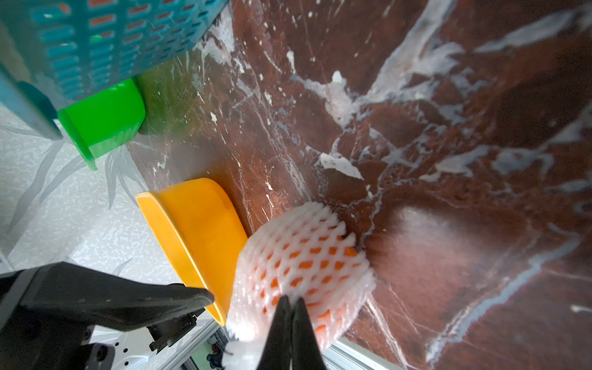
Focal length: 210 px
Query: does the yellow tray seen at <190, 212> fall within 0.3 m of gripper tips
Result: Yes.
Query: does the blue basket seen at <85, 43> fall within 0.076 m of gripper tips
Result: No.
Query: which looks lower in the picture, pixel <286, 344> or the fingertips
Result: Pixel <286, 344>.
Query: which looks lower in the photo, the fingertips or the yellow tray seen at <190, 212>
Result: The fingertips.
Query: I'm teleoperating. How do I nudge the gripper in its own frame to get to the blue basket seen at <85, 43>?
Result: 0.075 m to the left / 0.098 m up / 0.026 m forward.
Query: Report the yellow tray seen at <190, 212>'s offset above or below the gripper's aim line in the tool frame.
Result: 0.023 m down.
